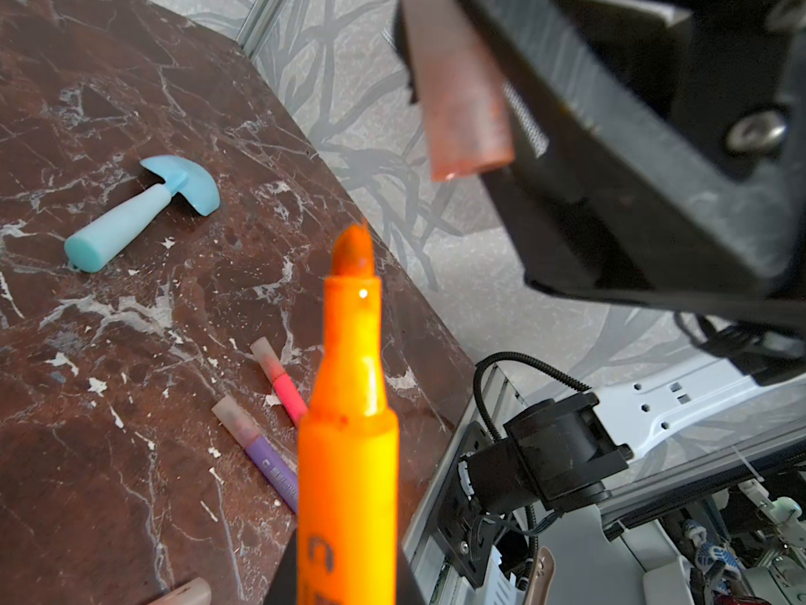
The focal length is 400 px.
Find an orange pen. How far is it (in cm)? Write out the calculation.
Position in the image: (350, 426)
Edges: (299, 452), (398, 452)
Apparent span = 398 - 299 = 99 px
Real span ≈ 1.4 cm
Depth = focal length · real span / apparent span = 400 · 1.4 / 99 = 5.7 cm
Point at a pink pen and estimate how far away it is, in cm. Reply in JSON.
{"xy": [291, 399], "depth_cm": 32.5}
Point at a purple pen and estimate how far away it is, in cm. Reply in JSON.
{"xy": [244, 429], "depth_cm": 27.9}
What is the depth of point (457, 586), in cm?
34.9
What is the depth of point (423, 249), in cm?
73.1
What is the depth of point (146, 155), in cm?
38.5
